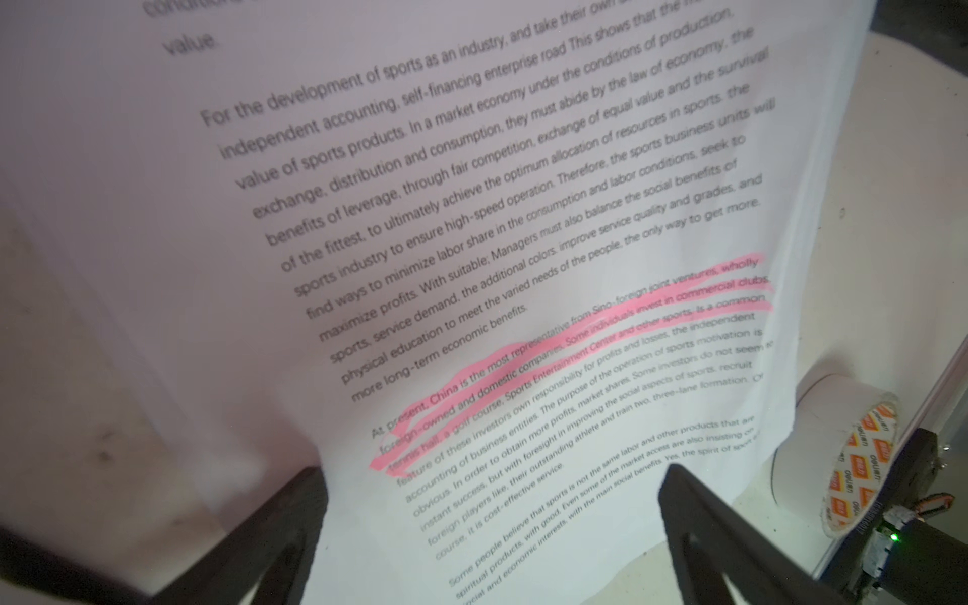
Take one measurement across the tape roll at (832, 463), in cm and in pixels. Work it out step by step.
True size ≈ 8.4 cm
Edges: (805, 521), (867, 385)
Apparent size = √((867 - 805)² + (521 - 385)²) = 149 px
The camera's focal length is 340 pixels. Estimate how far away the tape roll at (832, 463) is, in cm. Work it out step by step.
Depth = focal length · true size / apparent size = 340 · 8.4 / 149 = 19.2 cm
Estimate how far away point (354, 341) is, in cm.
9.3
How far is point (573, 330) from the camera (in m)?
0.122
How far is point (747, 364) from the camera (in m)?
0.170
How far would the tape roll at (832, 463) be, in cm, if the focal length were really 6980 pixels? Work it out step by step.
Depth = focal length · true size / apparent size = 6980 · 8.4 / 149 = 393.5 cm
